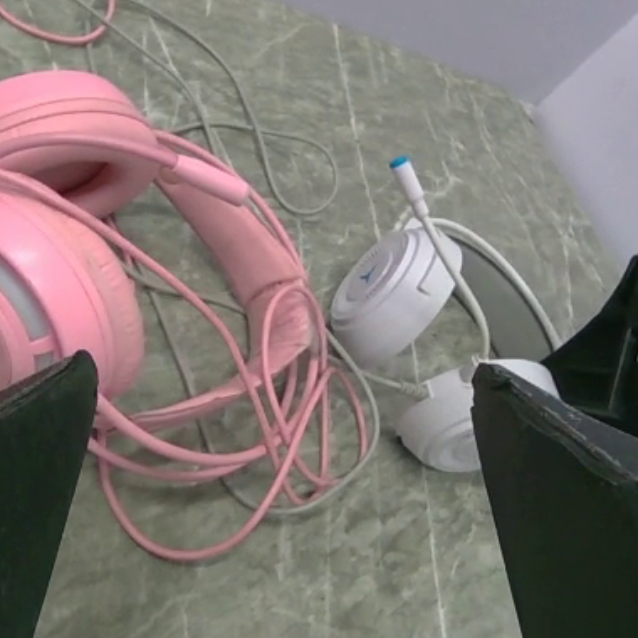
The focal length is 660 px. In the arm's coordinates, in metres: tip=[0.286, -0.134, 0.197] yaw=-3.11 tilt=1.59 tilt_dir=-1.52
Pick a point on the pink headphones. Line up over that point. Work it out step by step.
Pink headphones: pixel (10, 282)
Spot straight below the gripper: (44, 584)
Error right in the image: about -0.058 m
Error up in the image: about 0.067 m
Image right, in the arm's axes = (cos(yaw), sin(yaw)) = (cos(-3.11), sin(-3.11)) = (-1.000, -0.032)
Image up, in the arm's axes = (-sin(yaw), cos(yaw)) = (0.032, -1.000)
Move = error right * image right + error up * image up = -0.058 * (-1.000, -0.032) + 0.067 * (0.032, -1.000) = (0.060, -0.065) m
Goal = tip + move = (0.286, -0.134) + (0.060, -0.065) = (0.346, -0.199) m
Length of the move = sqrt(0.060^2 + (-0.065)^2) = 0.088 m
Already lined up (within 0.02 m)? 0.088 >= 0.02, so no
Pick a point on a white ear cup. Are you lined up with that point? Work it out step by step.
White ear cup: pixel (398, 287)
Spot straight below the gripper: (44, 584)
Error right in the image: about 0.130 m
Error up in the image: about 0.165 m
Image right, in the arm's axes = (cos(yaw), sin(yaw)) = (cos(-3.11), sin(-3.11)) = (-1.000, -0.032)
Image up, in the arm's axes = (-sin(yaw), cos(yaw)) = (0.032, -1.000)
Move = error right * image right + error up * image up = 0.130 * (-1.000, -0.032) + 0.165 * (0.032, -1.000) = (-0.125, -0.169) m
Goal = tip + move = (0.286, -0.134) + (-0.125, -0.169) = (0.161, -0.303) m
Length of the move = sqrt((-0.125)^2 + (-0.169)^2) = 0.210 m
Lined up (within 0.02 m)? 0.210 >= 0.02, so no
